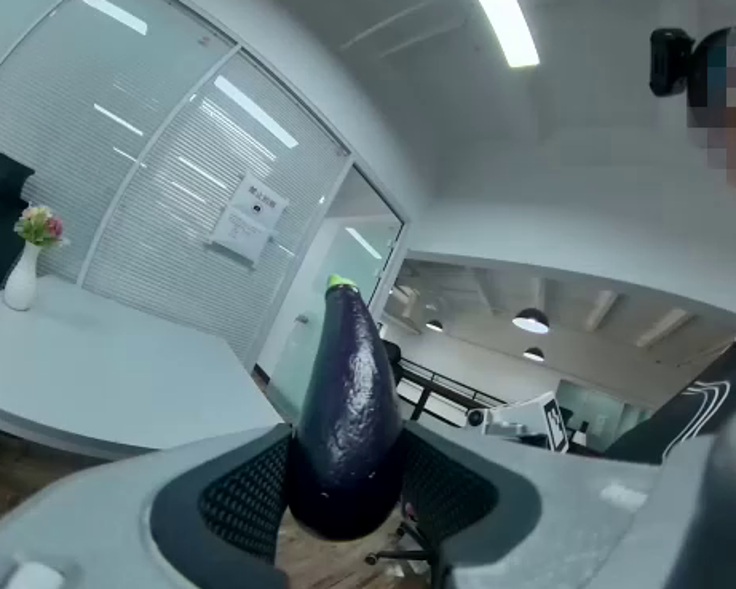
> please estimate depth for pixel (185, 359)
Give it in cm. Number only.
77.3
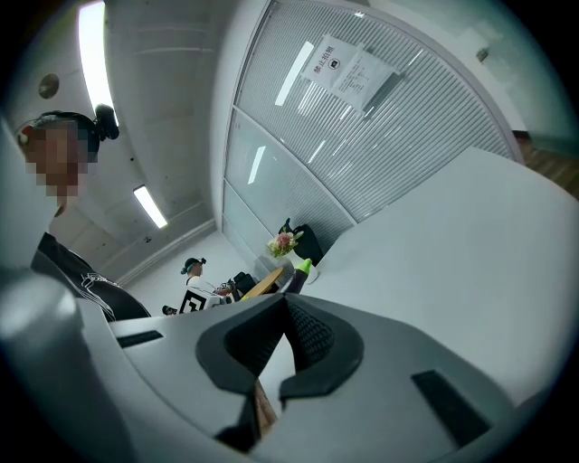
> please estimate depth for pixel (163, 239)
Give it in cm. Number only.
321.4
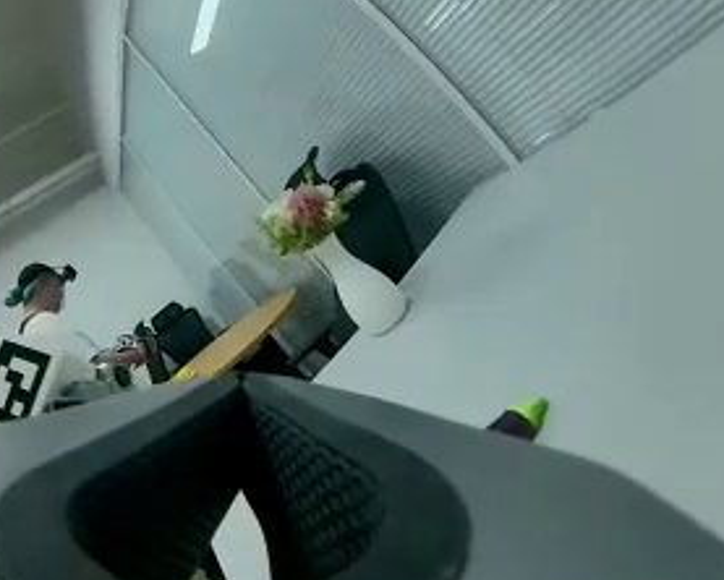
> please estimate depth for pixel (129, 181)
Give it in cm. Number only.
312.7
